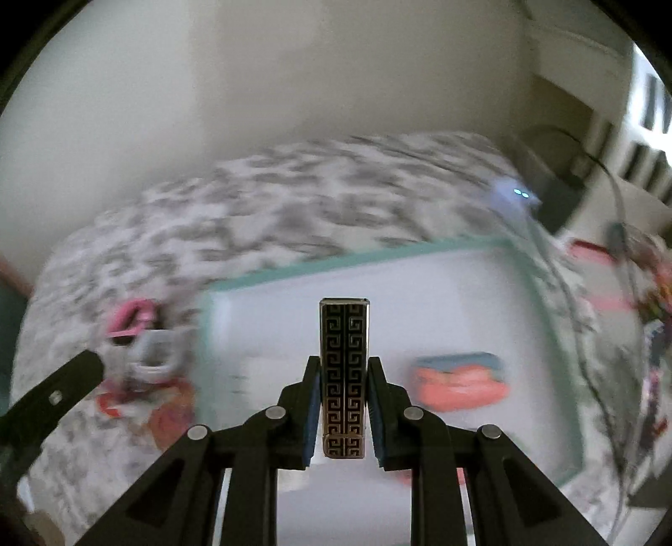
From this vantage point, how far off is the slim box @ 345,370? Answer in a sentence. The slim box @ 345,370 lies at roughly 10.5 cm from the camera.
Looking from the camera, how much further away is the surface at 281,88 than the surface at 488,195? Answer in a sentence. The range offset of the surface at 281,88 beyond the surface at 488,195 is 4.5 cm.
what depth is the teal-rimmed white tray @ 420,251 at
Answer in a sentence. From the look of it, the teal-rimmed white tray @ 420,251 is 21.5 cm from the camera.
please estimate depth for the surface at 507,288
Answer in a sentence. The surface at 507,288 lies at roughly 20.9 cm from the camera.
